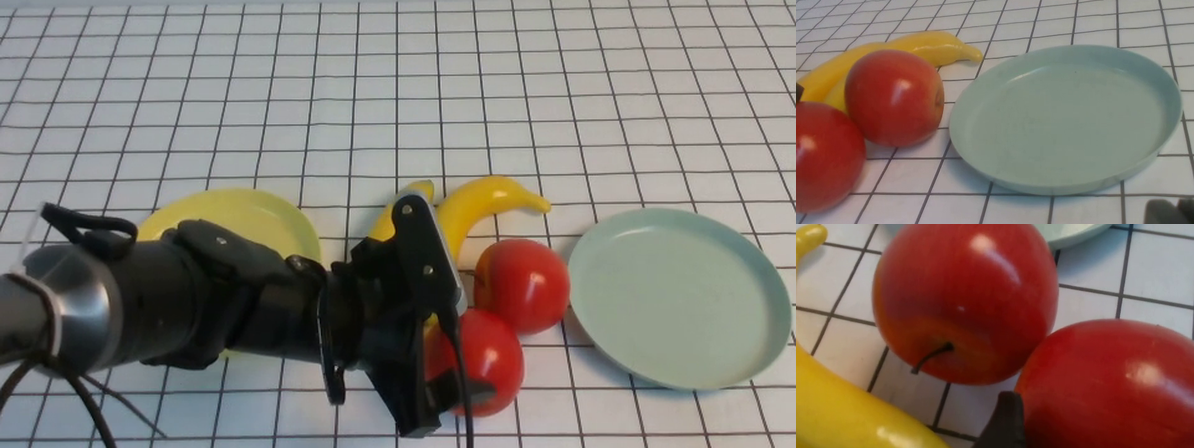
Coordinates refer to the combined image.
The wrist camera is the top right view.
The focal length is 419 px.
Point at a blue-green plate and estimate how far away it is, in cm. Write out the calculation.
Location: (1066, 117)
Endpoints: (950, 132), (1182, 108)
Span in pixels = √((1182 - 950)² + (132 - 108)²) = 233 px
Physical span ≈ 18.8 cm
Depth = focal length × physical span / span in pixels = 419 × 18.8 / 233 = 33.8 cm
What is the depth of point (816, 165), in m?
0.292
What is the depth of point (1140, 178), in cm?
30.4
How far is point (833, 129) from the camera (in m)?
0.308
